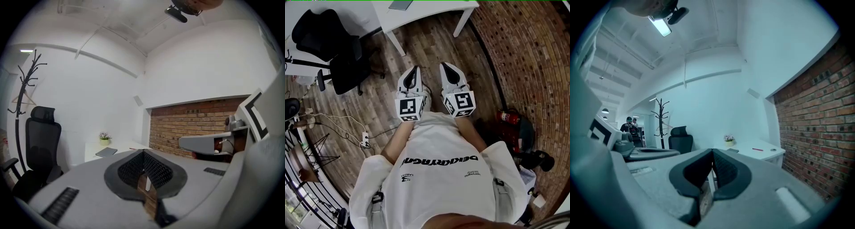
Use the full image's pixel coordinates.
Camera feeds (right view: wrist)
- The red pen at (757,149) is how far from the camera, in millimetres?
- ~673 mm
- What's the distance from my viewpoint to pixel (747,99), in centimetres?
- ~119.2 cm
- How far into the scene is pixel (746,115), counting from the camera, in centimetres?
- ~115.2 cm
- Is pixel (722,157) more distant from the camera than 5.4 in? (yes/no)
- no
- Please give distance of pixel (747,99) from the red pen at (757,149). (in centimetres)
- ~89.6 cm
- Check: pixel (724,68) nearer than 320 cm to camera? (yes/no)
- yes
